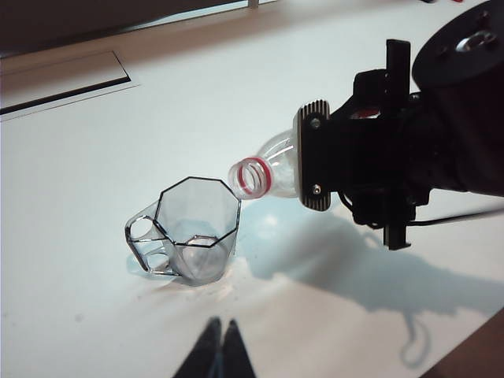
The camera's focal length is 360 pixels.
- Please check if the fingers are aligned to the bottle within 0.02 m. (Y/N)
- N.
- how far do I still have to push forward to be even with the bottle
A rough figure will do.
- 0.18 m.
